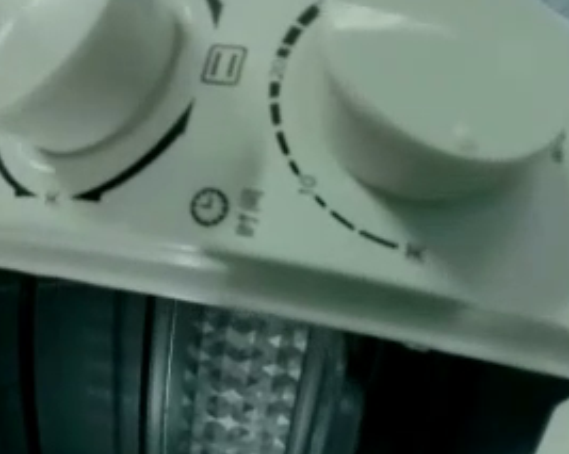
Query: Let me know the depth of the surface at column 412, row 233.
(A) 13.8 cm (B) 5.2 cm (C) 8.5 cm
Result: B
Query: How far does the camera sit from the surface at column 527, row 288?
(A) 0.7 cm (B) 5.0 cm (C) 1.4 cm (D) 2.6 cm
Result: B
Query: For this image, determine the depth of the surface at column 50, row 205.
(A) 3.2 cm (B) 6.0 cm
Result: B
